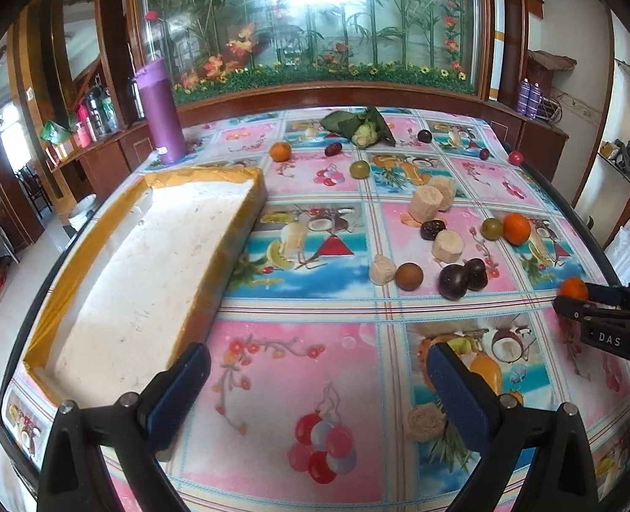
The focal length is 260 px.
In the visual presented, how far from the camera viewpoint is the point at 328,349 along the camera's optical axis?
170 millimetres

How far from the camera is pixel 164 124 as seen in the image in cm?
39.2

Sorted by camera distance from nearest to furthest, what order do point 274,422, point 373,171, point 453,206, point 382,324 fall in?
point 274,422 → point 382,324 → point 453,206 → point 373,171

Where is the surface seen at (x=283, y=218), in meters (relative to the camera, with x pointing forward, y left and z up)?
(0.272, 0.033, 0.039)

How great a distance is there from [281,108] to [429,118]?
2.917 feet

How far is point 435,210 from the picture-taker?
23.7cm

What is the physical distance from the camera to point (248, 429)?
5.17 inches

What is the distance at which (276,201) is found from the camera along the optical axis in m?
0.296

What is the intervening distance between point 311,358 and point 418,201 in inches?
7.04

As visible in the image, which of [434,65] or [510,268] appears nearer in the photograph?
[510,268]

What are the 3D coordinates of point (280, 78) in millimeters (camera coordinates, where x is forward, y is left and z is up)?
(1068, 173, 885)

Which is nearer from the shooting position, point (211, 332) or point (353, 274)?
point (211, 332)

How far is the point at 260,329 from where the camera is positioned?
0.603ft

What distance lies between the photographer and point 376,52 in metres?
0.977

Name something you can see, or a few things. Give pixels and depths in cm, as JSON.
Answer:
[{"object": "purple bottle", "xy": [160, 112], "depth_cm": 37.3}, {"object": "white foam tray", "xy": [236, 173], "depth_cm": 28.6}]

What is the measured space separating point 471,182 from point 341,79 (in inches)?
41.61

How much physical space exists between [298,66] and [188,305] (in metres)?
1.292

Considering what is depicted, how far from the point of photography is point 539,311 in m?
0.168
